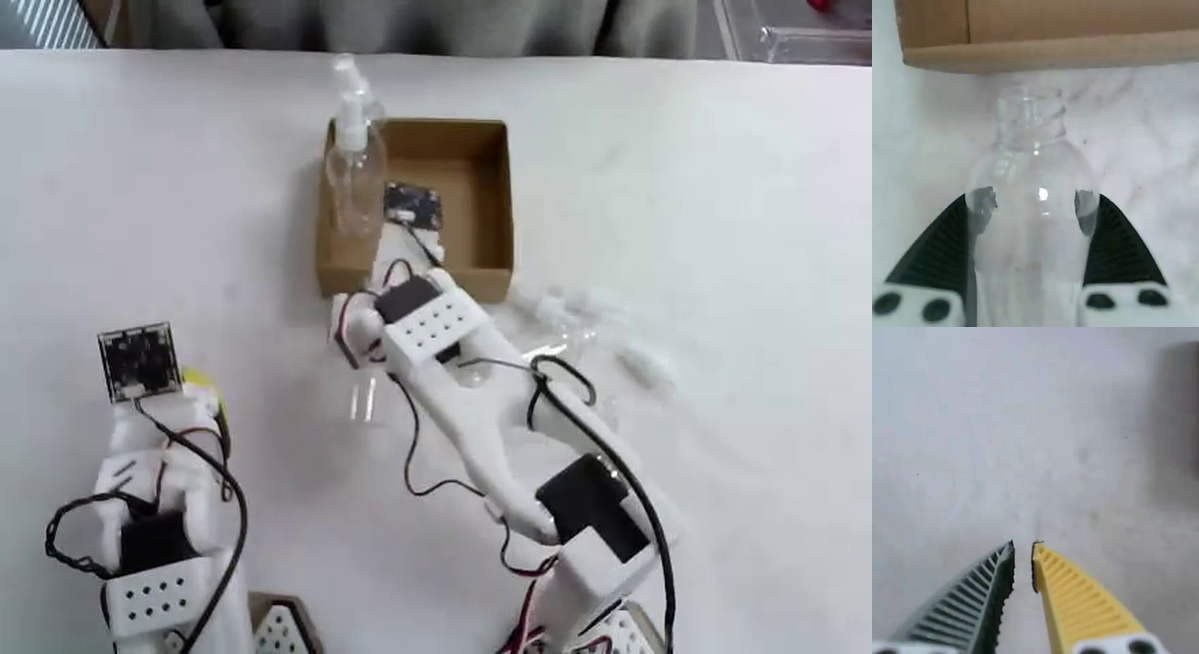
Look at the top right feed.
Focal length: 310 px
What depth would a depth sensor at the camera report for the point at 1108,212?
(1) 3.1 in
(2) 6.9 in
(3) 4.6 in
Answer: (3) 4.6 in
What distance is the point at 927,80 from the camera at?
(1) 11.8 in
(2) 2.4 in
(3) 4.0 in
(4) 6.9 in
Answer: (4) 6.9 in
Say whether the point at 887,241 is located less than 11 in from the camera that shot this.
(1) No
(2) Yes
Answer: (2) Yes
